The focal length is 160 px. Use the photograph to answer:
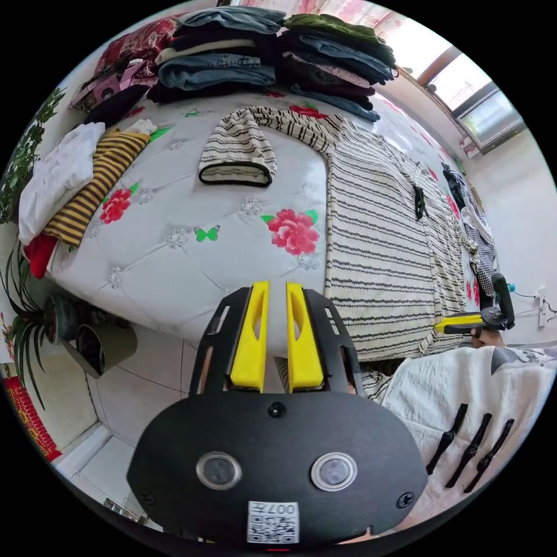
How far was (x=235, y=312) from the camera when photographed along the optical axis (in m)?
0.091

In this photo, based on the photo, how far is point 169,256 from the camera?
0.187 m

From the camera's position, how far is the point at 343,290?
0.752 ft

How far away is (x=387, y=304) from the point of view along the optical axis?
0.242 meters

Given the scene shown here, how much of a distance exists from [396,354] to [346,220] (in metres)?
0.265

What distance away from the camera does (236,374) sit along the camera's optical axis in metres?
0.062

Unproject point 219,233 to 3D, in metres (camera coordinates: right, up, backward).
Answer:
(-0.082, 0.067, -0.208)

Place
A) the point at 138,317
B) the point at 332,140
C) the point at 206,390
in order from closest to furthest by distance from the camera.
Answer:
the point at 206,390, the point at 138,317, the point at 332,140

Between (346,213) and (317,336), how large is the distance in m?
0.249

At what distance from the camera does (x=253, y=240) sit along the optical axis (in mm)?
216

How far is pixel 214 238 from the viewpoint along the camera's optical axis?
20.5 cm

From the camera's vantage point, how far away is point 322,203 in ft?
0.825

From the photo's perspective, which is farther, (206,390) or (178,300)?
(178,300)

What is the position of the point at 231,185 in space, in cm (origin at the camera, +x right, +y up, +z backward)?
(-7.6, 15.3, -22.3)

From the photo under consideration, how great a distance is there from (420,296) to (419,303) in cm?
1.6

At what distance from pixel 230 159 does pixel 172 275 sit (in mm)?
209

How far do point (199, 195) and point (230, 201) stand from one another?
0.049 m

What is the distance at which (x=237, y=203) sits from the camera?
22.1cm

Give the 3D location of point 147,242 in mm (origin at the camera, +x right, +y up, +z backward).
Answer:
(-187, 57, -183)

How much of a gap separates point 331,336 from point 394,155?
618 mm

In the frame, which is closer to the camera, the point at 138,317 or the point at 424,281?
the point at 138,317

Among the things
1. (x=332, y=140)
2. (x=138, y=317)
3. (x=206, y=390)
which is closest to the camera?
(x=206, y=390)
